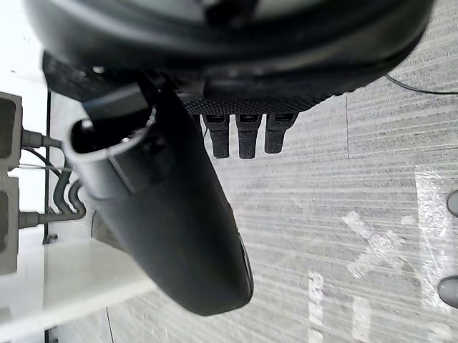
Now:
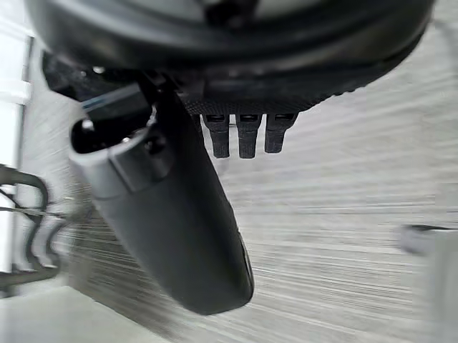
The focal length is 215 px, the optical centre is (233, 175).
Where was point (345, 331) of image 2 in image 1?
[283, 251]
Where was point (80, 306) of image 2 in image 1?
[104, 250]
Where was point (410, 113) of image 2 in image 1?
hidden
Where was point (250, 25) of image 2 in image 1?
on the gripper
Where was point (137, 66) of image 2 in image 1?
on the gripper
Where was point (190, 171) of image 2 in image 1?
on the gripper
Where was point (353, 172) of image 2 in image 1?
[294, 132]
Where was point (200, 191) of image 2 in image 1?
on the gripper
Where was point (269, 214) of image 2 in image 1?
[237, 169]
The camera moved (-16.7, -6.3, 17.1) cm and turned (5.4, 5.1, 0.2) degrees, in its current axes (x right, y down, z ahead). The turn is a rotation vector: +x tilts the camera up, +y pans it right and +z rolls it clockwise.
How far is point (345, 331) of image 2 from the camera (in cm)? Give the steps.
In image 1: (283, 251)
Lens distortion: small
Without the rotation = (283, 251) rotated by (-5.4, -5.1, -0.2) degrees = (265, 273)
Shift in x = 265 − 345 = -80 px
Pixels from centre = 265 − 233 = 32 px
Depth = (focal length × move right − pixels from centre × move ahead) / shift = (215 × (-16.7) − 32 × 17.1) / (-80) = (-3590.5 − 547.2) / (-80) = -4137.7 / (-80) = 51.7 cm
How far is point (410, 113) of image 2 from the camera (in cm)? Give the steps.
In image 1: hidden, so can't triangulate
Depth ≈ 47.4 cm
